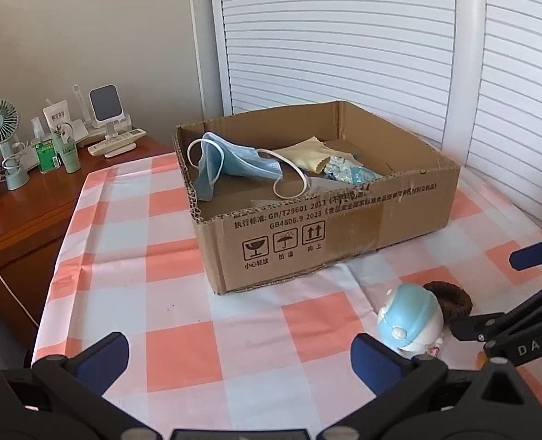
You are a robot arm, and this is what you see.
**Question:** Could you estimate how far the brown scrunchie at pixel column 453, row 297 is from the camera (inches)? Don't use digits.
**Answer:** Ten inches.

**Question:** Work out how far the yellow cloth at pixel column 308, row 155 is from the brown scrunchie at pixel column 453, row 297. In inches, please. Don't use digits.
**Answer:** Nine inches.

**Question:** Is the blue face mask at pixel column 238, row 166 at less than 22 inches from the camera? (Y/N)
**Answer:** Y.

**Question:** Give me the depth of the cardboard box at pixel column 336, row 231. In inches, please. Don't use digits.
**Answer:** Eleven inches.

